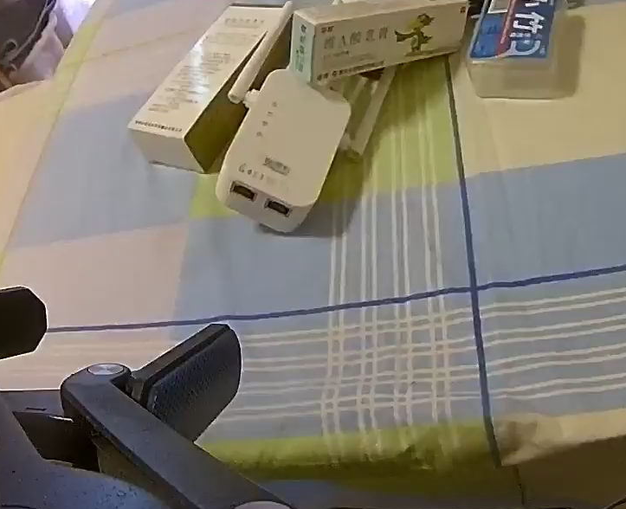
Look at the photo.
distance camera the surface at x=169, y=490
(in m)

0.069 m from the camera.

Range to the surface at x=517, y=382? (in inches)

Around 11.2 in.

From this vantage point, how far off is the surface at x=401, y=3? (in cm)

Close to 39.0 cm.

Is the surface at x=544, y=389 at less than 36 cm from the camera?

yes

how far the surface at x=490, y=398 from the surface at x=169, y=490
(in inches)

It comes to 9.4 in.

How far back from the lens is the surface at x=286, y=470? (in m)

Roughly 0.311 m.

